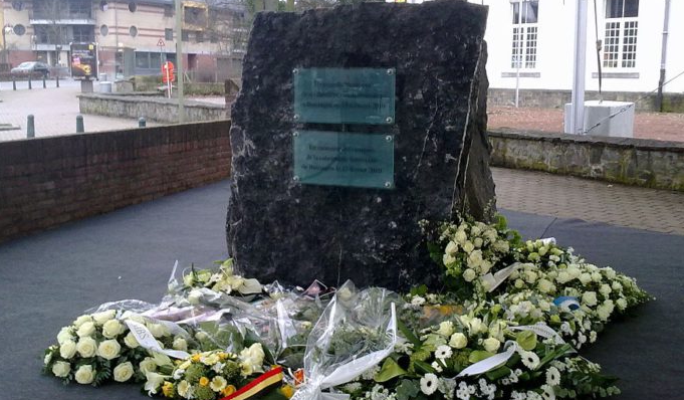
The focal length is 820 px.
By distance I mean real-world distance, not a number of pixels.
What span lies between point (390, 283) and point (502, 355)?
64.3 inches

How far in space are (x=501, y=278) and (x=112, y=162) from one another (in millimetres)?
5548

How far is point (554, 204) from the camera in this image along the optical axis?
10.1 metres

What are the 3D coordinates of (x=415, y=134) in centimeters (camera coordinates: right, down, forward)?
(47, -42, 529)

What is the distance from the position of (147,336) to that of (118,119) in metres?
23.5

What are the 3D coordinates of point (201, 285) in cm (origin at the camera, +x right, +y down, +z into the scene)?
(-95, 58, 557)

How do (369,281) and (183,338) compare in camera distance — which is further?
(369,281)

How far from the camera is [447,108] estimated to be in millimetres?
5184

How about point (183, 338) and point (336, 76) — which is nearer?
point (183, 338)

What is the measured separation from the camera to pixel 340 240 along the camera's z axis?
5527 mm

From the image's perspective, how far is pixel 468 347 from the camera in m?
4.07

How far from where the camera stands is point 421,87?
5.25 metres

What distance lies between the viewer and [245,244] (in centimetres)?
581

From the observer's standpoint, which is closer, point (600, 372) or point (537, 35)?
point (600, 372)

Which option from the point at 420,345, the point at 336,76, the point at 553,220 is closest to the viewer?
the point at 420,345

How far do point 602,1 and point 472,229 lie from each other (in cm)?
2860

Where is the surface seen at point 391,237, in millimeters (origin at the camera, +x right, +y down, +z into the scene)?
(324, 248, 5391)

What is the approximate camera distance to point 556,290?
542 cm

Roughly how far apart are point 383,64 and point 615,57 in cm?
2770

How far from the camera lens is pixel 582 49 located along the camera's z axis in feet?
44.7

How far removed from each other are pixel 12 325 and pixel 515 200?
22.2 ft

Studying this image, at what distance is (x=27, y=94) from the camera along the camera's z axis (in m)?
41.8

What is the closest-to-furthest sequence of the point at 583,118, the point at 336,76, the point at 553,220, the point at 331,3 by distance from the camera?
1. the point at 336,76
2. the point at 553,220
3. the point at 583,118
4. the point at 331,3
